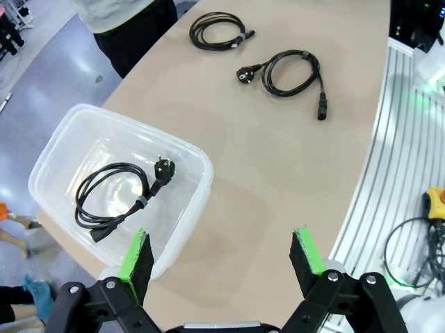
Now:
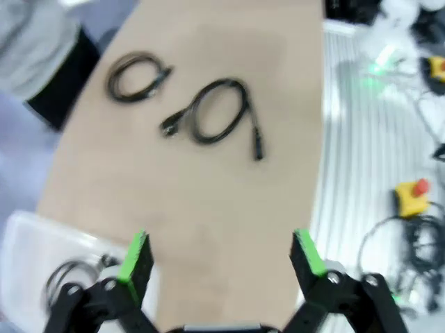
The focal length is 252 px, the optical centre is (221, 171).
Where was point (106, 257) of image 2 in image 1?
[159, 164]
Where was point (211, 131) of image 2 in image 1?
[283, 86]
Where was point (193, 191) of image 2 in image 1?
[257, 130]
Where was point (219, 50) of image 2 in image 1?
[298, 29]
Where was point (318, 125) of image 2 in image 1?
[374, 107]
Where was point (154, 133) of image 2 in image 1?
[230, 77]
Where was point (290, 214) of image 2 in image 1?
[341, 172]
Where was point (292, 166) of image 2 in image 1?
[348, 132]
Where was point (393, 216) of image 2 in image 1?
[421, 217]
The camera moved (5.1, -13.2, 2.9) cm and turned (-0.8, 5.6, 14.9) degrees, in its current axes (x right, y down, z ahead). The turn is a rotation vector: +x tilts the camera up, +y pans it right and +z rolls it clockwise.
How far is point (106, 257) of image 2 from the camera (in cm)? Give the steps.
In image 1: (159, 164)
Lens distortion: too large to triangulate
Depth ~ 38.4 cm
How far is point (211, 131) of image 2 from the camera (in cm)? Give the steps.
In image 1: (283, 86)
Lens distortion: too large to triangulate
Depth ~ 49.3 cm
